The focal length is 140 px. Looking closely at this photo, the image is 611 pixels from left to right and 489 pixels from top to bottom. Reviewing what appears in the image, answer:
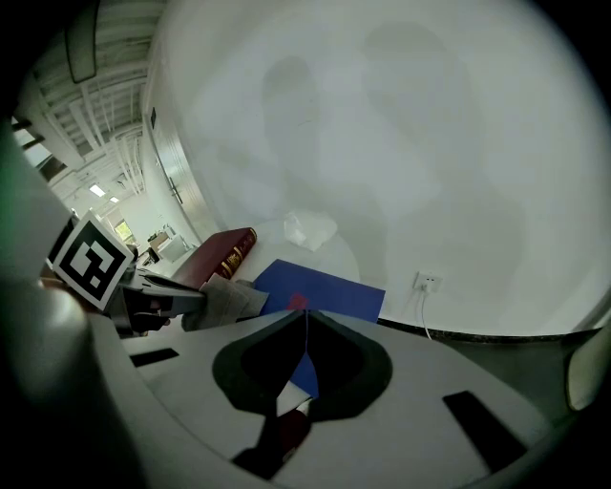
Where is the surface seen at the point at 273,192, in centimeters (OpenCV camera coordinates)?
(-12.4, -18.8, 52.9)

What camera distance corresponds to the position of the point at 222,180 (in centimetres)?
67.2

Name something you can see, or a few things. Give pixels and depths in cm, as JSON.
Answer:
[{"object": "wall socket", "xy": [428, 282], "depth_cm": 38.0}]

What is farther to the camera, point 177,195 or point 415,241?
point 177,195

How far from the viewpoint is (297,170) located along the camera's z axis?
1.382ft

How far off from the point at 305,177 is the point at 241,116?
34.6 centimetres

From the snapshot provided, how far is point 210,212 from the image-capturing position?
1.004 meters

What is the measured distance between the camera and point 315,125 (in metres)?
0.314

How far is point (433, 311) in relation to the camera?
41.9 centimetres

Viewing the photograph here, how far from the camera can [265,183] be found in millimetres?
525

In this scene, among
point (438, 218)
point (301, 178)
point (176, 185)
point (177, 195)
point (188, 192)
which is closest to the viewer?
point (438, 218)

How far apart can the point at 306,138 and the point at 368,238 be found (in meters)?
0.342

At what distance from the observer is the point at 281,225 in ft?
1.383

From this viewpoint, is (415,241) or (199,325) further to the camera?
(415,241)

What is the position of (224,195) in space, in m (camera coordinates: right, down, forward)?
(-0.464, -0.264, 0.743)

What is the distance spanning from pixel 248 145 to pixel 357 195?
0.430m

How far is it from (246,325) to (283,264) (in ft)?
0.672

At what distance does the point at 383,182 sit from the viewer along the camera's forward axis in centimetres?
31.4
